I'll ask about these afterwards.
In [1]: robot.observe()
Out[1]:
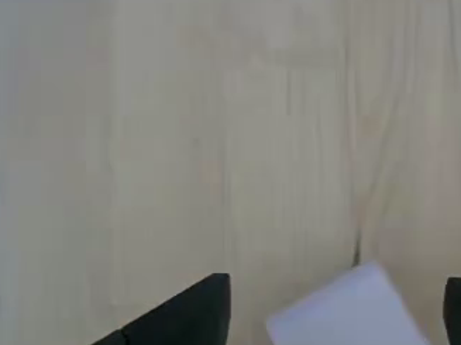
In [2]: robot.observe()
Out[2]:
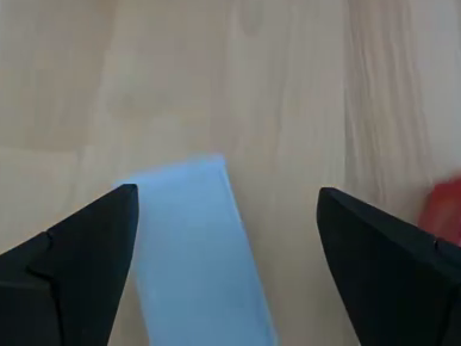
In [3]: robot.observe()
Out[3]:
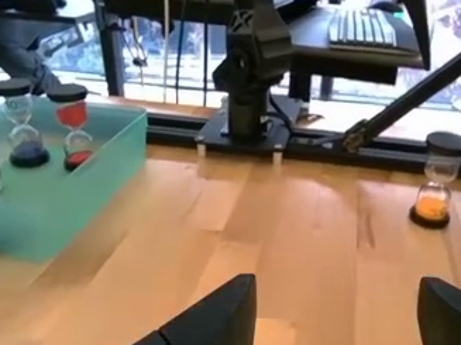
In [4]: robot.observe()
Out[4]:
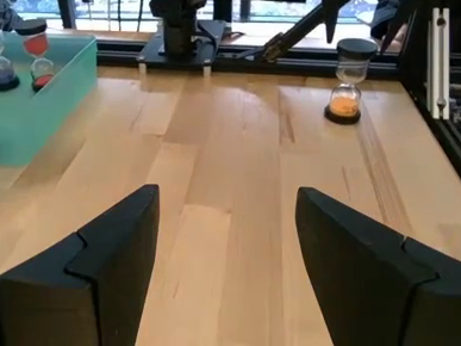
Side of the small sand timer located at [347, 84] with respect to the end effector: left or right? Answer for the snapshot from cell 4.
right
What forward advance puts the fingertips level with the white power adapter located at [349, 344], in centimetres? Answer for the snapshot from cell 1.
2.6
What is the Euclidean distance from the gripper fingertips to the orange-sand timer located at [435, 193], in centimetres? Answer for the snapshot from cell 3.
43.0
